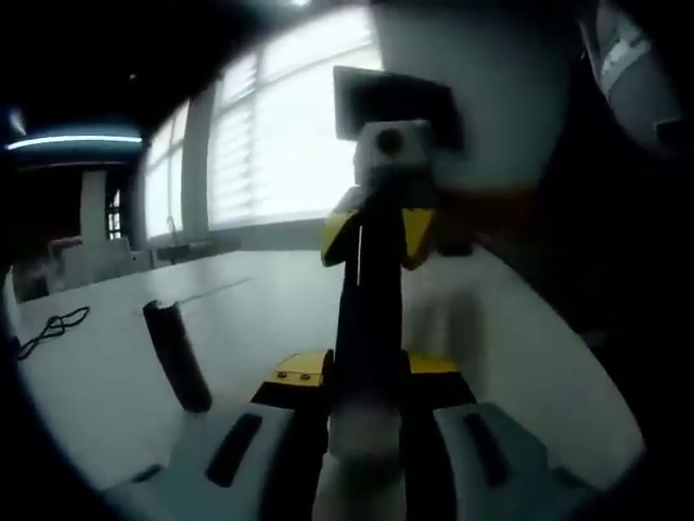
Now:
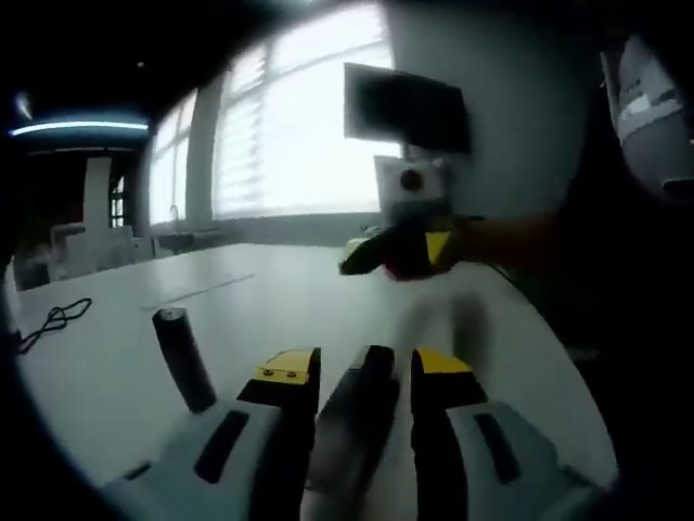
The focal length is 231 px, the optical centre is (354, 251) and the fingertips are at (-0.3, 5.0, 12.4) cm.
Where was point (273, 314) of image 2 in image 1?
[271, 314]
